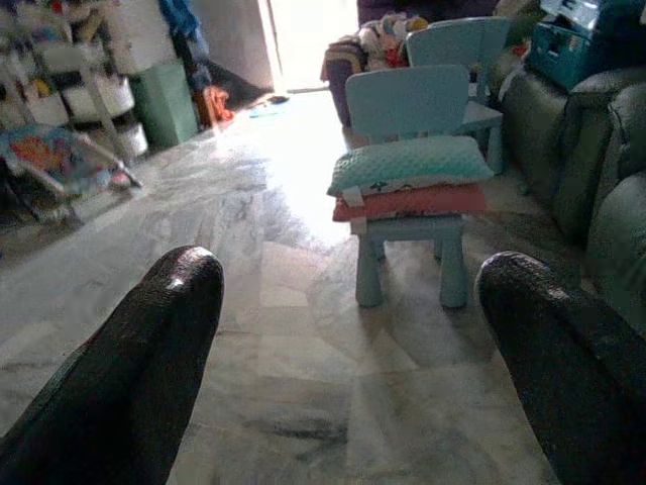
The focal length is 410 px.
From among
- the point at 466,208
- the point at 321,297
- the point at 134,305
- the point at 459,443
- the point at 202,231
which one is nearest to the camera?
the point at 134,305

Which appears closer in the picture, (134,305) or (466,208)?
(134,305)

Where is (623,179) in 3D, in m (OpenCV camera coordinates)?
(0.697, -0.147, 0.961)

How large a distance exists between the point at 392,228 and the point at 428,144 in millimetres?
262

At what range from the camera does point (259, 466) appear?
3.071 feet

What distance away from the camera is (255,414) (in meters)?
1.043

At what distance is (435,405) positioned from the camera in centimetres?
100.5

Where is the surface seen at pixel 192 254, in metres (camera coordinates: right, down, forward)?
(-0.032, 0.003, 0.098)

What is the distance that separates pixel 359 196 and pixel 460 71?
493 mm

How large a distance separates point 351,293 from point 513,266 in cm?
130.5

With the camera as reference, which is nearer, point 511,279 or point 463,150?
point 511,279

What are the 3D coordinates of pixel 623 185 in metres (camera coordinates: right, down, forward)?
(0.682, -0.130, 0.940)

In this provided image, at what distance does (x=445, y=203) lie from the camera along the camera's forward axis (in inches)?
44.37

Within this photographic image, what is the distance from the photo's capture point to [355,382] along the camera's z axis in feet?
3.571

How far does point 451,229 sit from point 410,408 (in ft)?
1.569

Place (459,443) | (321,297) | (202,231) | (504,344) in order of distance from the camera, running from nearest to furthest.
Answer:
(504,344) < (459,443) < (321,297) < (202,231)

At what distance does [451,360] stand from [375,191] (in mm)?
503

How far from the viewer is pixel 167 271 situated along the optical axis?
87mm

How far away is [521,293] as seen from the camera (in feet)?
0.282

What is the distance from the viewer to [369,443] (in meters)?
0.949

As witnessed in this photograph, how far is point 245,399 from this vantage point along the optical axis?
108.5cm

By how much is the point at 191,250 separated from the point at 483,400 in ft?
3.494

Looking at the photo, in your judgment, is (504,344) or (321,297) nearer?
(504,344)
